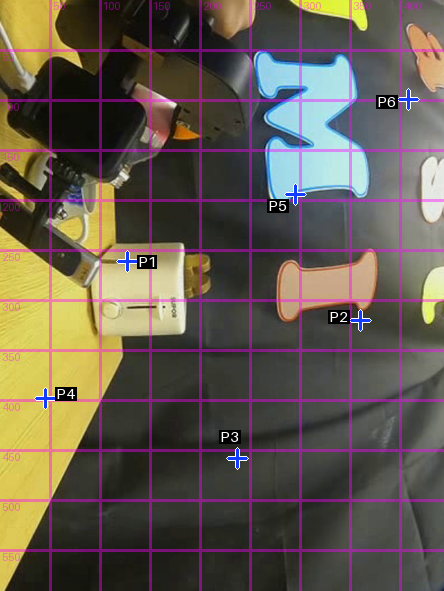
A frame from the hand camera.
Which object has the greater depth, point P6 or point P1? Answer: Point P6
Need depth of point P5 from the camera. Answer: About 768 millimeters
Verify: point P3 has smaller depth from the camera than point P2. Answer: Yes
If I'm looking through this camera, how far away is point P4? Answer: About 350 millimeters
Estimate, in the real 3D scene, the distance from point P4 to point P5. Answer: About 670 millimeters
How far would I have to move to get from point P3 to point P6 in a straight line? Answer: About 1009 millimeters
